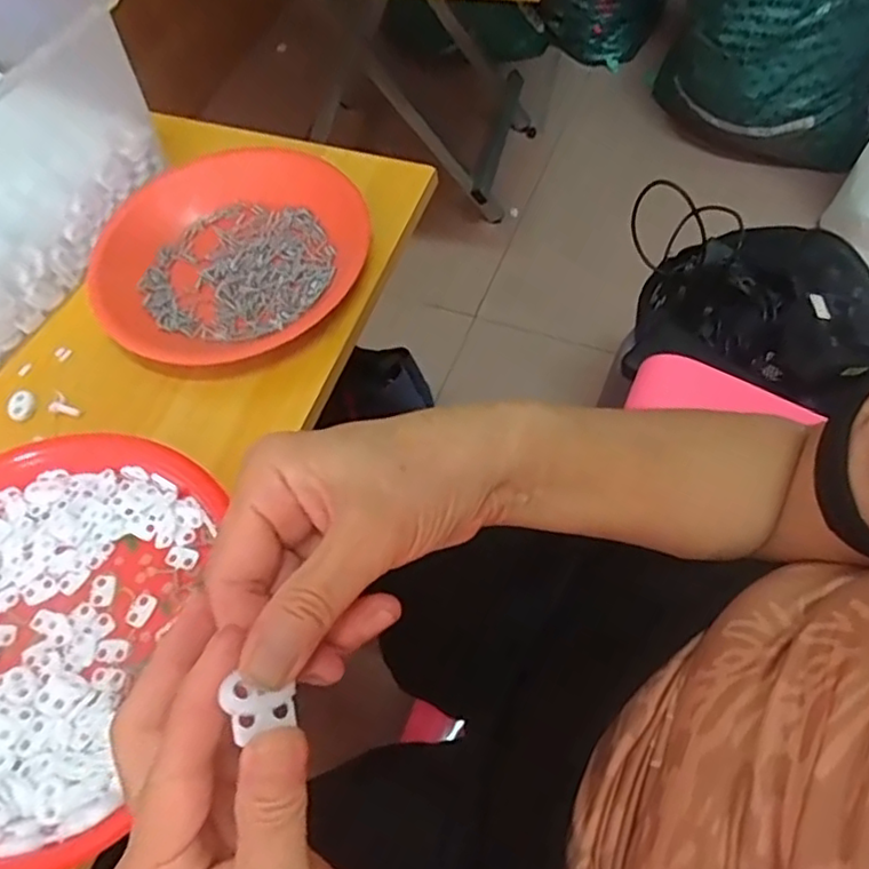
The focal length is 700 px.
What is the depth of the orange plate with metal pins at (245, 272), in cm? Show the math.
Opposite edges: (91, 257), (367, 257)
True span ≈ 20.2 cm
Span in pixels = 367 − 91 = 276 px
Distance = focal length × true span ÷ span in pixels = 700 × 20.2 ÷ 276 = 51.2 cm
